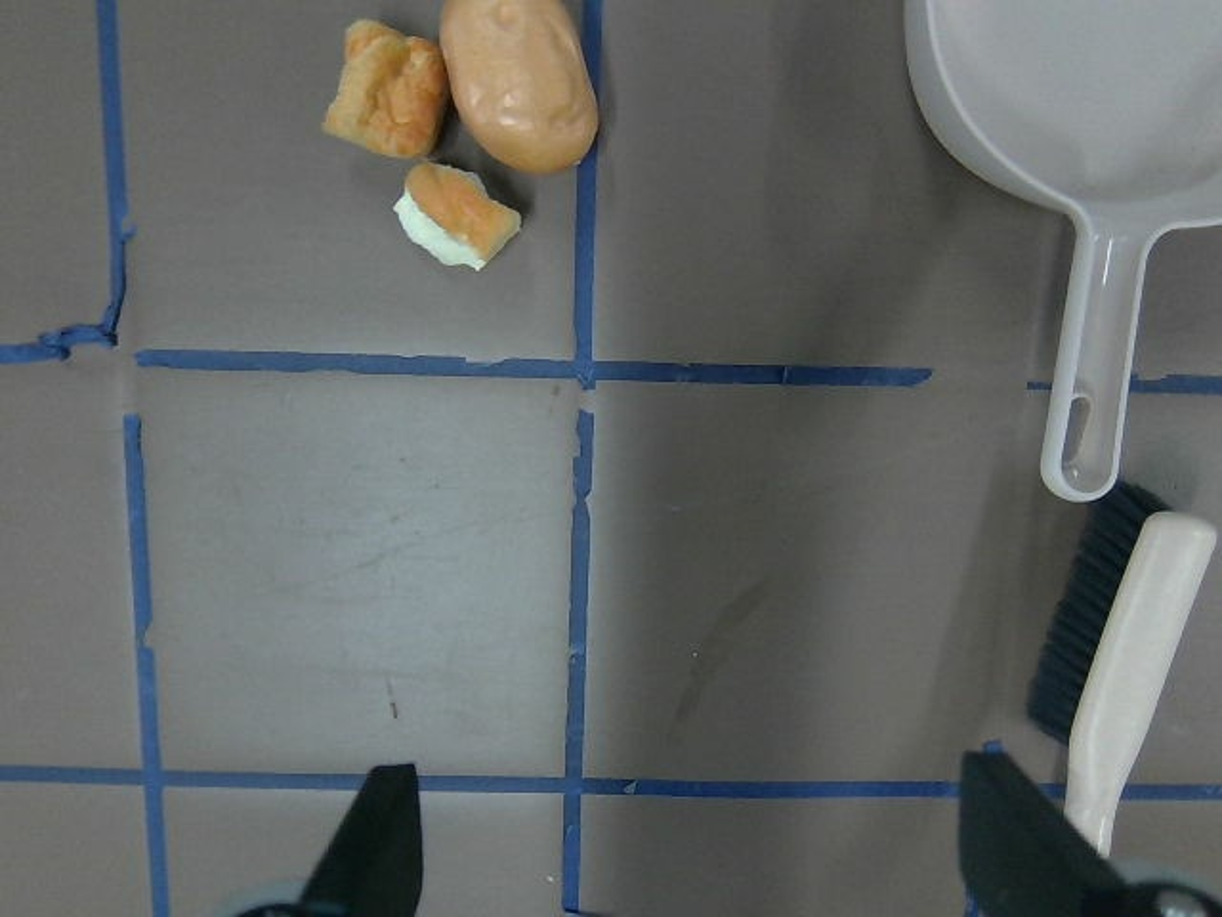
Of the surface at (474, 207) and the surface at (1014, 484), the surface at (474, 207) is higher.
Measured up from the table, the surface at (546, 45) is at 5.4 cm.
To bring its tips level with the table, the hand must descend 32.4 cm.
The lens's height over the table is 47.1 cm.
